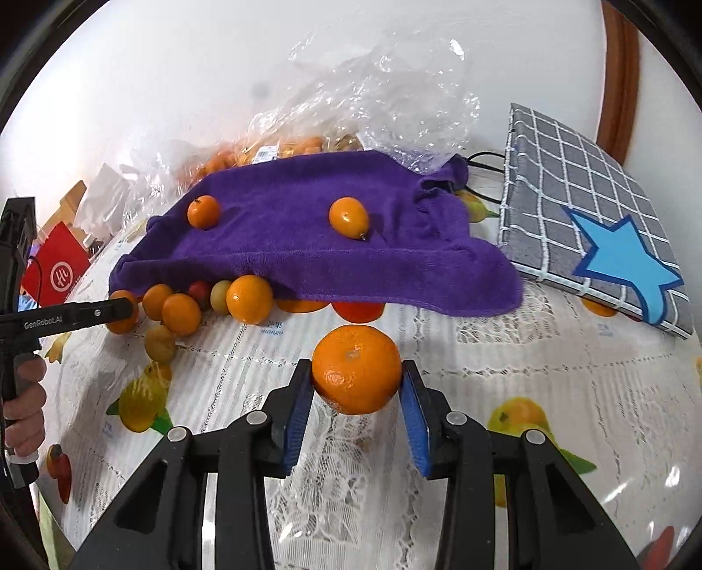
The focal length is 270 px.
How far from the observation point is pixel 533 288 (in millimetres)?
171

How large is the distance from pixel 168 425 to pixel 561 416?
0.243 metres

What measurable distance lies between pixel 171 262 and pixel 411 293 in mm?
196

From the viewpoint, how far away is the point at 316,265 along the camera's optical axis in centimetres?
17.2

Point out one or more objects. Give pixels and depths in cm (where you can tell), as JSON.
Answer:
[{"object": "red box", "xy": [55, 267]}, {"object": "mandarin", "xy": [356, 369], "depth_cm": 9.8}]

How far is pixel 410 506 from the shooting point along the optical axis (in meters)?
0.096

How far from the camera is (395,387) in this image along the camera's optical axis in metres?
0.102

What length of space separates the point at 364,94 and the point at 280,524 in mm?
461

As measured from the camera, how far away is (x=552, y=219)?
20.1 centimetres

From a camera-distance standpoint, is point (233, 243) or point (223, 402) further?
point (233, 243)

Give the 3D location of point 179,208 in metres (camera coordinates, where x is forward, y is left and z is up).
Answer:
(0.283, 0.229, 0.117)

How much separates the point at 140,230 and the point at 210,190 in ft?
0.492

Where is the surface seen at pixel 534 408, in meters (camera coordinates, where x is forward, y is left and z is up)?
(0.119, -0.101, -0.062)

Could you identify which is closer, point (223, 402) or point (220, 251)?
point (223, 402)

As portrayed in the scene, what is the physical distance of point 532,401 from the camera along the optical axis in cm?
12.2

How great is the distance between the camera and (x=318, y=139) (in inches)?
14.82

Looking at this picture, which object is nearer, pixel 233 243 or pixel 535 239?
pixel 535 239

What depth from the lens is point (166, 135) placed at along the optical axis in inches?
17.24
